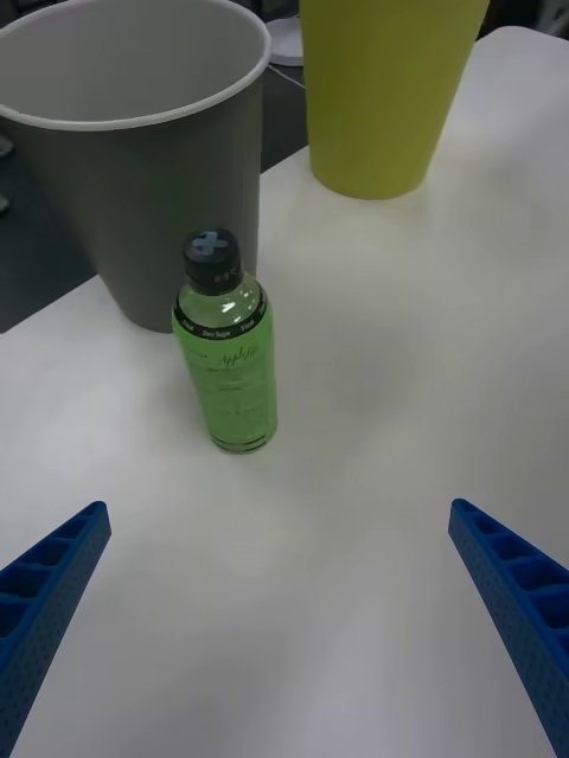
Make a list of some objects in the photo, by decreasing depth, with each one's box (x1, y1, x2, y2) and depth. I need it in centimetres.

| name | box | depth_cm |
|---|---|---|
| yellow trash bin | [301, 0, 488, 199] | 45.7 |
| gray trash bin | [0, 0, 270, 332] | 27.4 |
| green plastic bottle | [172, 229, 276, 452] | 26.3 |

